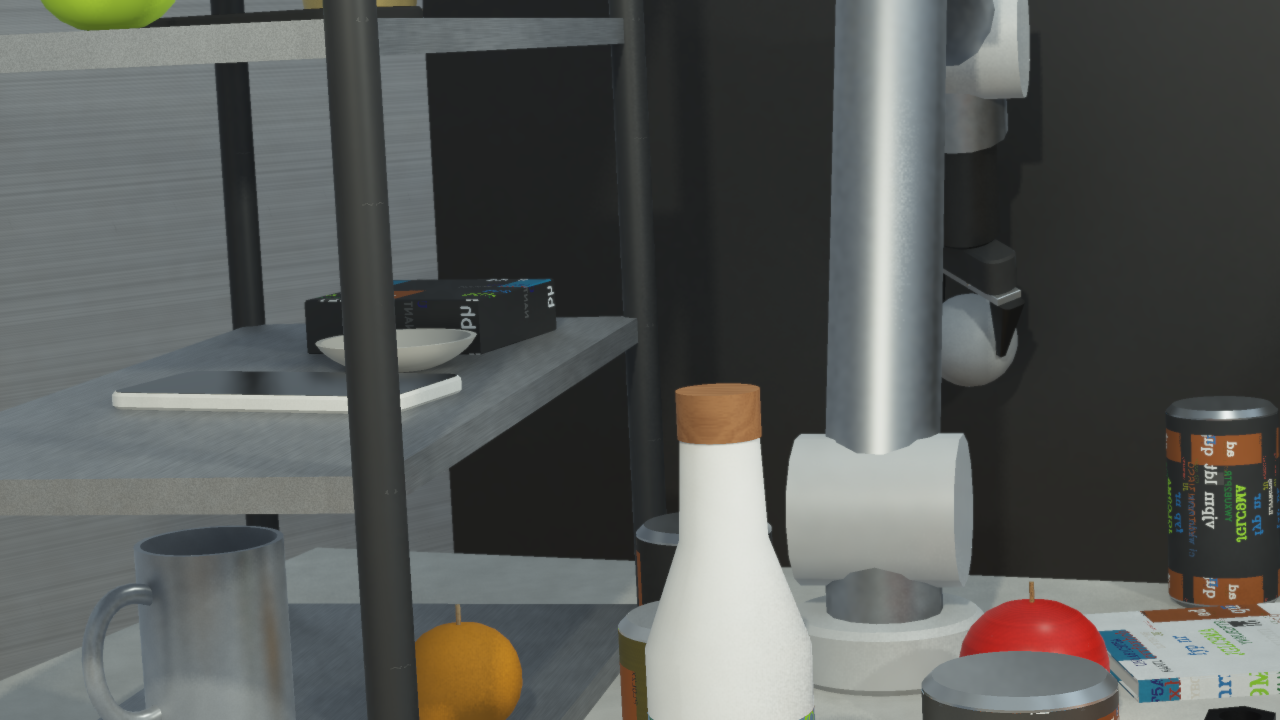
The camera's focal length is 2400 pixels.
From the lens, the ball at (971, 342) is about 66.5 in away.
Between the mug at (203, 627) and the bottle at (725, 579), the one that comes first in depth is the bottle.
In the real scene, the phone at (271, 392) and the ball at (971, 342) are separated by 27.5 in, point to point.
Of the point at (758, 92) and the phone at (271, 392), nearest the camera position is the phone at (271, 392).
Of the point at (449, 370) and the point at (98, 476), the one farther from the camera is the point at (449, 370).
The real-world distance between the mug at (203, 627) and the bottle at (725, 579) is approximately 15.6 in.
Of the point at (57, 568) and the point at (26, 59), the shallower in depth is the point at (26, 59).
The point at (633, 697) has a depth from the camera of 40.0 in.
